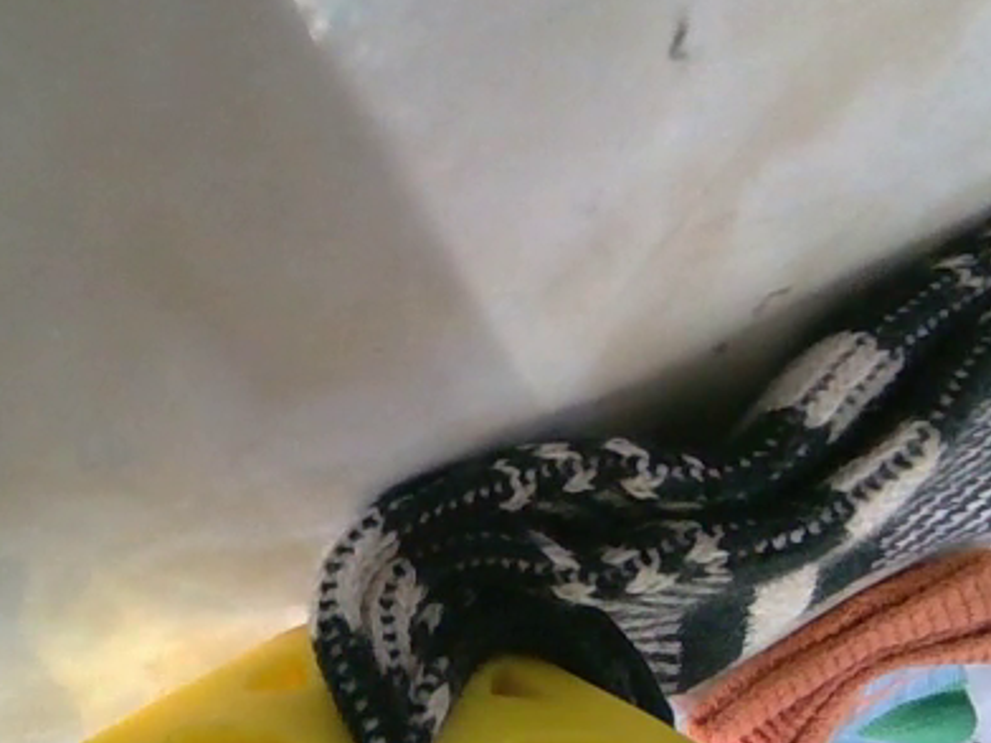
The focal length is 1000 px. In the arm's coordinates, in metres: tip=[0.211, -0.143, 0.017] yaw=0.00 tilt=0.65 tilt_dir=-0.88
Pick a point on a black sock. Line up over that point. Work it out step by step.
Black sock: at (607, 549)
Where the gripper would land: (362, 621)
Gap right in the picture ≈ 0.019 m
Gap up in the picture ≈ 0.016 m
Picture right, in the arm's axes = (cos(yaw), sin(yaw)) = (cos(0.00), sin(0.00)) = (1.000, 0.000)
Picture up, in the arm's axes = (-sin(yaw), cos(yaw)) = (0.000, 1.000)
Move = gap right · picture right + gap up · picture up = 0.019 · (1.000, 0.000) + 0.016 · (0.000, 1.000) = (0.019, 0.016) m
Goal = tip + move = (0.211, -0.143) + (0.019, 0.016) = (0.230, -0.127) m
Length of the move = √(0.019² + 0.016²) = 0.025 m
Lined up before moving (within 0.02 m)? 0.025 ≥ 0.02, so no
